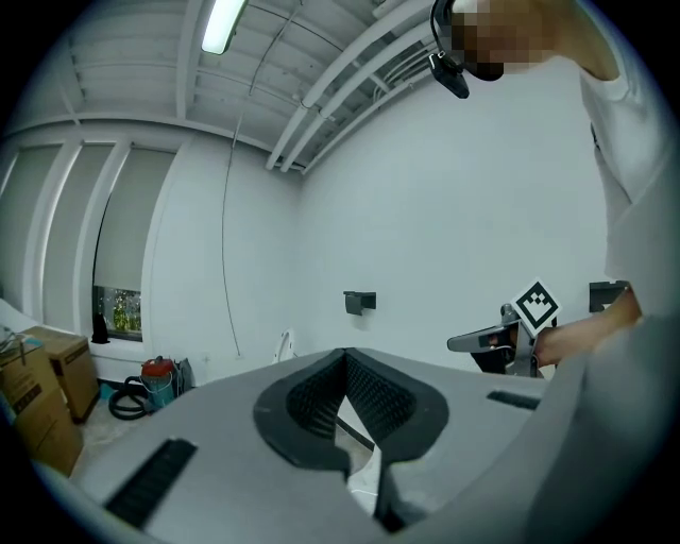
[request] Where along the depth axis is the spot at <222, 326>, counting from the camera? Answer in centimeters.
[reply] ~129.6 cm.
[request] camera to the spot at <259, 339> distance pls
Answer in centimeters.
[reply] ~149.9 cm.
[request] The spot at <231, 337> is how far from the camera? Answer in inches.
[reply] ~52.4 in.
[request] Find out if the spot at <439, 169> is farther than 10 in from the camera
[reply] Yes.
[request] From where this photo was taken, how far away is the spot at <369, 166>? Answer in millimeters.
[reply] ~1055 mm.
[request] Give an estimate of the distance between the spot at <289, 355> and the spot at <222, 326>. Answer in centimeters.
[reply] ~89.3 cm.
